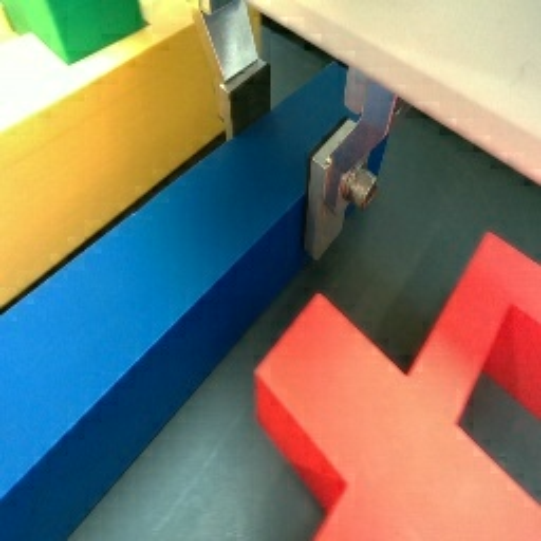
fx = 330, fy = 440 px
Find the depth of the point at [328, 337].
10.2 centimeters
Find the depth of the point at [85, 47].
13.2 centimeters
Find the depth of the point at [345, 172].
12.3 centimeters
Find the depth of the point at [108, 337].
10.0 centimeters
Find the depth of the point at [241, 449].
11.5 centimeters
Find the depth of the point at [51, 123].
12.1 centimeters
